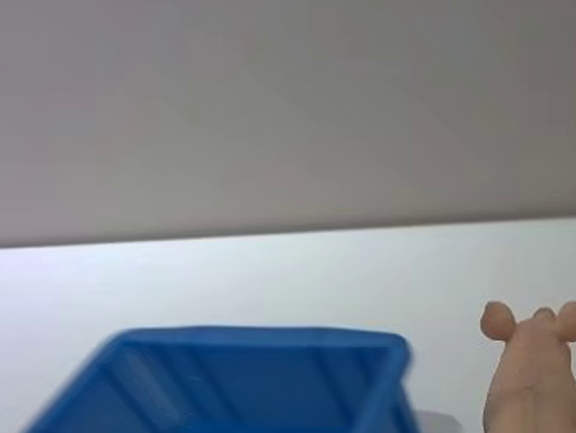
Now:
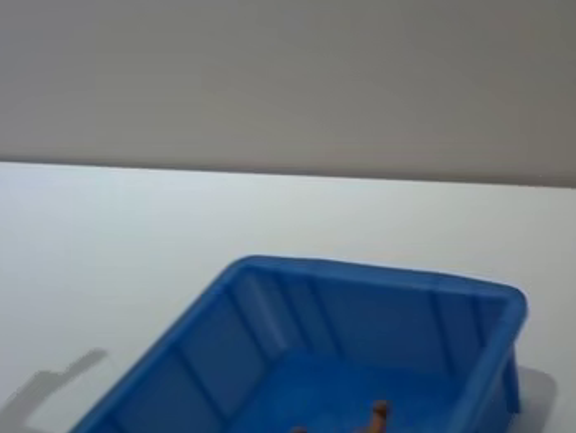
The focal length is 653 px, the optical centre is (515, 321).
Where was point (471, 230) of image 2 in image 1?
[369, 277]
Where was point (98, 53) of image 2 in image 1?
out of view
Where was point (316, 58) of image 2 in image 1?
[194, 122]
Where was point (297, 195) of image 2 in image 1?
[192, 261]
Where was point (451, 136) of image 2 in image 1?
[342, 185]
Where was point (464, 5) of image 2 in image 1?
[334, 57]
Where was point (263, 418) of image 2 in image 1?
out of view
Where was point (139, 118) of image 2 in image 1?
[19, 198]
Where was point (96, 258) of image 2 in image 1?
out of view
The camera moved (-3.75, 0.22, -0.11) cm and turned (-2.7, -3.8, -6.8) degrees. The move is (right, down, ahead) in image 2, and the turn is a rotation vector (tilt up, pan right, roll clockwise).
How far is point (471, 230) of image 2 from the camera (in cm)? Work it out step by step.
Same point in image 1: (369, 277)
Lens distortion: small
Without the rotation = (369, 277) rotated by (2.7, 3.8, 6.8) degrees = (421, 232)
Parallax in x = 421 - 471 = -50 px
Pixels from centre = 421 - 515 = -94 px
Depth = (focal length * move right - pixels from centre * move ahead) / parallax = (653 * (-3.75) - (-94) * (-0.11)) / (-50) = (-2448.75 - 10.34) / (-50) = -2459.09 / (-50) = 49.2 cm
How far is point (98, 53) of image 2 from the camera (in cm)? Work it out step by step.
Same point in image 1: out of view, so can't triangulate
Estimated depth: about 55.5 cm
